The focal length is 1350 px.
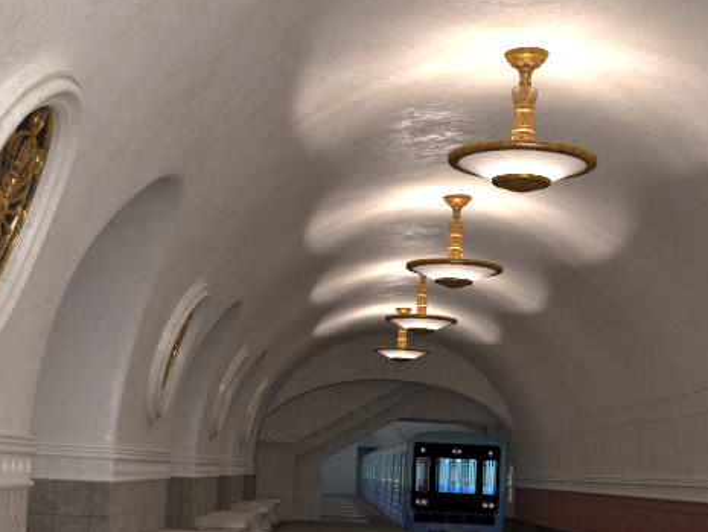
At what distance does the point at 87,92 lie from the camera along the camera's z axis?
19.0ft

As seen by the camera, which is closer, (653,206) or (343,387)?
(653,206)

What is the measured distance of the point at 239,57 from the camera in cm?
730

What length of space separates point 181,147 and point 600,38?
2.89 meters

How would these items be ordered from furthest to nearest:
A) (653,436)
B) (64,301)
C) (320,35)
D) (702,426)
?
(653,436)
(702,426)
(64,301)
(320,35)

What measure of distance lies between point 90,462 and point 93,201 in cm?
317

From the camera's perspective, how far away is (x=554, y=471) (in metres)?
23.8

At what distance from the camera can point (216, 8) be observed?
6428mm

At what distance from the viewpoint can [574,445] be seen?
21763mm

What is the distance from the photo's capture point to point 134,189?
746 centimetres

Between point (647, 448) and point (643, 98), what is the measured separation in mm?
8132

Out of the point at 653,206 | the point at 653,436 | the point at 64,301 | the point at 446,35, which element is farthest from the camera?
the point at 653,436

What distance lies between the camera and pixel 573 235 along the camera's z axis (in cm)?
1439

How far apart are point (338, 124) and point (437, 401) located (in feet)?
68.8

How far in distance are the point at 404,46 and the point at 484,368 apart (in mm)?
18846

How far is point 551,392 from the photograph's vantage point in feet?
73.6

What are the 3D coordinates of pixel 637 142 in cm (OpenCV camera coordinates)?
(223, -97, 1070)

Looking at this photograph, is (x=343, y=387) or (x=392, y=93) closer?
(x=392, y=93)

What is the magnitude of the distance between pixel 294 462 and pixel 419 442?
9.14ft

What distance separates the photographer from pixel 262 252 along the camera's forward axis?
1293 centimetres

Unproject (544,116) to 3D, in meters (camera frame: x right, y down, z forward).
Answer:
(1.51, -1.18, 10.78)

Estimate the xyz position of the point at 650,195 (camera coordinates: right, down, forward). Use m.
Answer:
(2.58, -0.60, 11.74)

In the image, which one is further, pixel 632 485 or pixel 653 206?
pixel 632 485
